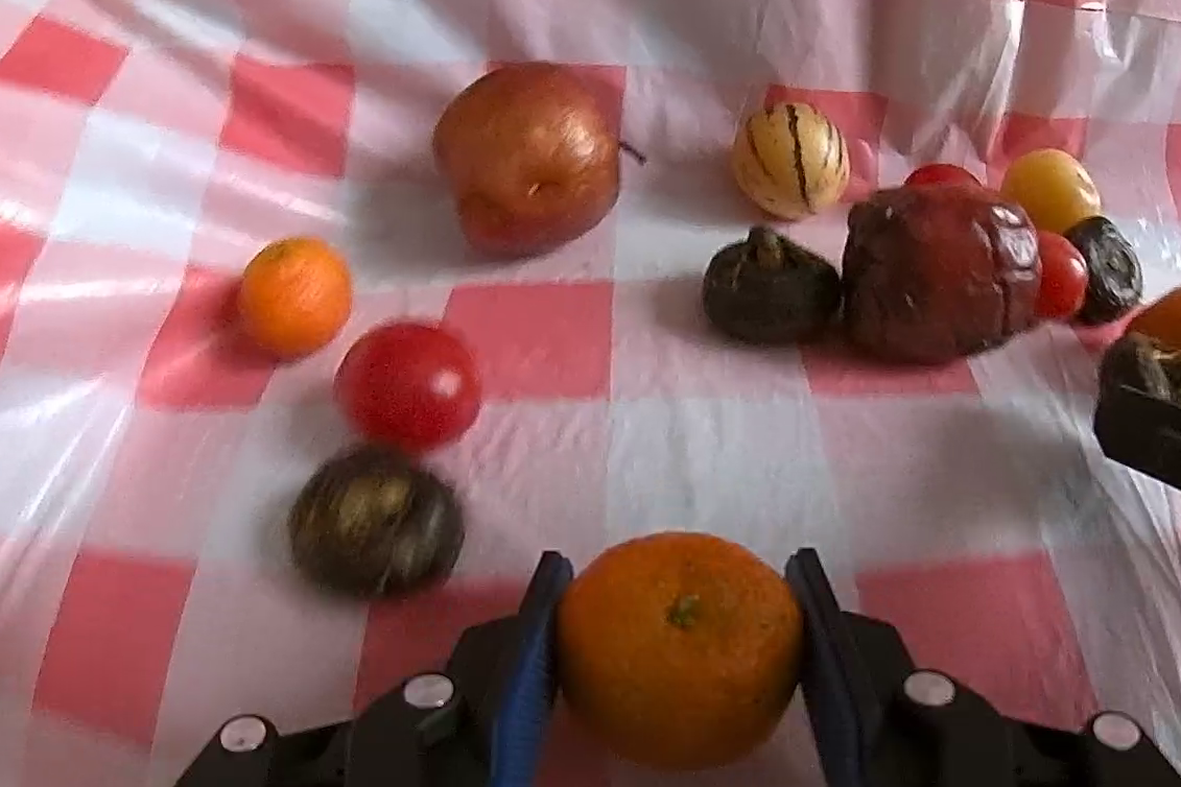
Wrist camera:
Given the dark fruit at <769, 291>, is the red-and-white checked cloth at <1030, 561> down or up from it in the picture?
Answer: Down.
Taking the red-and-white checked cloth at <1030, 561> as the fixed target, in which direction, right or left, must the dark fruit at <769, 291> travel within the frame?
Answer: Right.
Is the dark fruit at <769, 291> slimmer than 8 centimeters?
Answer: Yes.
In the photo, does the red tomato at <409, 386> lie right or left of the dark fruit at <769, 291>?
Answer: Left.
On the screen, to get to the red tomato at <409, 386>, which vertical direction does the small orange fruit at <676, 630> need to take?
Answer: Up.
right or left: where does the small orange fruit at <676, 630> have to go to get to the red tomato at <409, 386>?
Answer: Left.
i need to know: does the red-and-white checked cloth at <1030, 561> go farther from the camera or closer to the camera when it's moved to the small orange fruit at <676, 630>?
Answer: Closer.
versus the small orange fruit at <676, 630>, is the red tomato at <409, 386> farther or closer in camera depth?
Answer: Farther.
